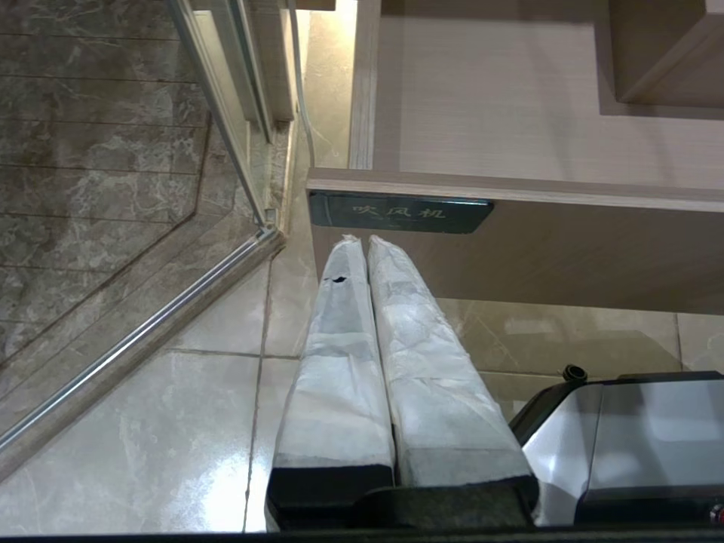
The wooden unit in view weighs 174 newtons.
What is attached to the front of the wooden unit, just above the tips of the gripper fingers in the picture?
A dark plate with Chinese characters
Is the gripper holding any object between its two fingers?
No, the gripper is not visibly holding anything.
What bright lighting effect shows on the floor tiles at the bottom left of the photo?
A bright glare reflection
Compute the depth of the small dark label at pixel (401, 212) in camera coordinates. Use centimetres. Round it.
Approx. 27 cm.
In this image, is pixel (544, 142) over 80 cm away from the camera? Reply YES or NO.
NO.
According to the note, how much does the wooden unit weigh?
The wooden unit weighs 174 newtons.
